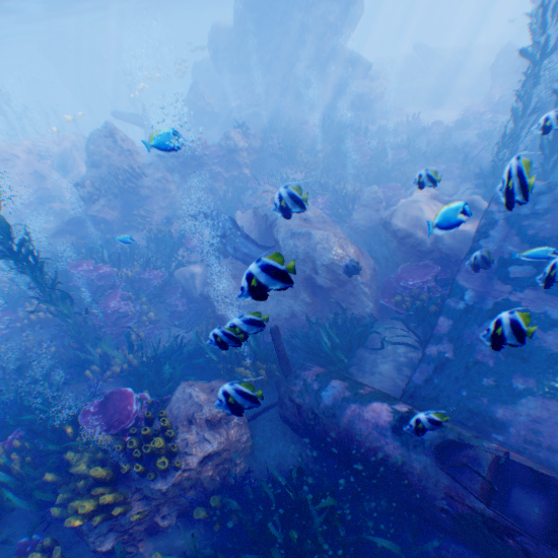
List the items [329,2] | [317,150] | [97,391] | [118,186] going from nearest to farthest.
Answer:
[97,391], [118,186], [317,150], [329,2]

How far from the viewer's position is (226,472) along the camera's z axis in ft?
18.5

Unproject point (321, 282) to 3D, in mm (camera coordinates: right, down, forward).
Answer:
(1107, 116, 8685)

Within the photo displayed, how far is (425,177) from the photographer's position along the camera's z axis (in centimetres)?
497

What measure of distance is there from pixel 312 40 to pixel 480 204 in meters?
20.1

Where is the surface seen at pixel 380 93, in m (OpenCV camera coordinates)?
(7.55, -13.72, 25.30)

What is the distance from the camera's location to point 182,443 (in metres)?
5.22

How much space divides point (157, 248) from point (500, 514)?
44.2 feet

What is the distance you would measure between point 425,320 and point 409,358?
3.64 feet

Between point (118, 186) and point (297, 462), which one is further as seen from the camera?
point (118, 186)

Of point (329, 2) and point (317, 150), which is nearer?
point (317, 150)

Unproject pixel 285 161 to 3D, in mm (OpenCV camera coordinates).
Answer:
(300, -5827, 16667)

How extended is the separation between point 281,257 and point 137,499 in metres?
4.53

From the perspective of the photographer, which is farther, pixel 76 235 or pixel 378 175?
pixel 378 175

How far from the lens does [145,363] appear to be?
8.42 metres

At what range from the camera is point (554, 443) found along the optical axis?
4835mm

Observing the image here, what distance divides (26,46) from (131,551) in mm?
66208

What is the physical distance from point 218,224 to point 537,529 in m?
9.57

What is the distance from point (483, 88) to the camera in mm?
29340

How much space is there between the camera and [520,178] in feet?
11.3

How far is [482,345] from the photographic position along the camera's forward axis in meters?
6.20

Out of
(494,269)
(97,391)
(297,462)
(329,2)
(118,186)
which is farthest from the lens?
(329,2)

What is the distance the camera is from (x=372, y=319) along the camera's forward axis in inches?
340
